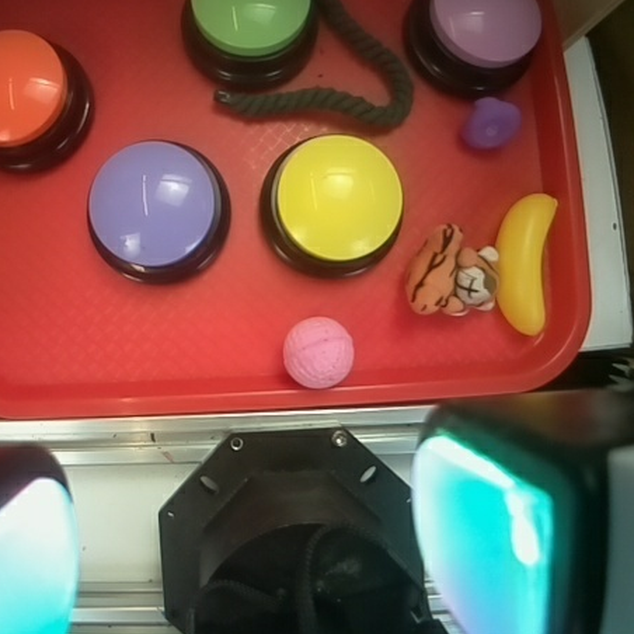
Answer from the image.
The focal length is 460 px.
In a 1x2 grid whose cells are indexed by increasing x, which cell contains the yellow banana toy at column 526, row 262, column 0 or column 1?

column 1

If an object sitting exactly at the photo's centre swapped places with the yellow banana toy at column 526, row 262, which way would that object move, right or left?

right

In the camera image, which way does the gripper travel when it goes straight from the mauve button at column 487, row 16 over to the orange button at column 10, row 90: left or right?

left

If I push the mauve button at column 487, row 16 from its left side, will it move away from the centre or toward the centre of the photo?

away from the centre

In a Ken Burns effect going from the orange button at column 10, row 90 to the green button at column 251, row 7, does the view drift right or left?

right

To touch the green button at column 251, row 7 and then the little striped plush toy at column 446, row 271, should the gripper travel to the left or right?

right

